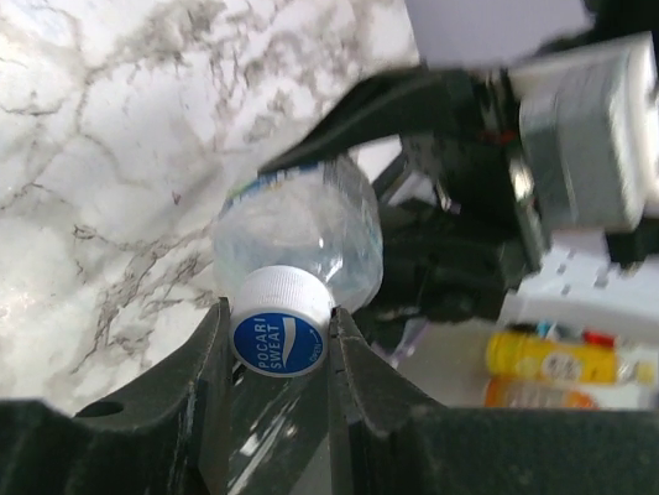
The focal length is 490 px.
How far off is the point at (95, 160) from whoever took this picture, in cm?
28.0 cm from the camera.
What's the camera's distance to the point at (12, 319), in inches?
Roughly 9.6 in.
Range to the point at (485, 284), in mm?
Maybe 214 mm.
